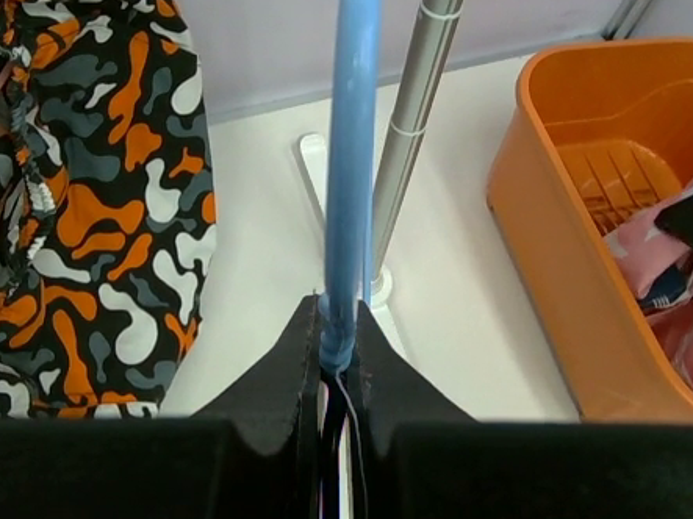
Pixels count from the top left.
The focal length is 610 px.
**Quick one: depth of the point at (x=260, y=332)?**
Roughly 0.573 meters.

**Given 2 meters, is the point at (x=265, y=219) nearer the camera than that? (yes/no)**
Yes.

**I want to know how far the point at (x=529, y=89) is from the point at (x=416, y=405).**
Roughly 0.561 meters.

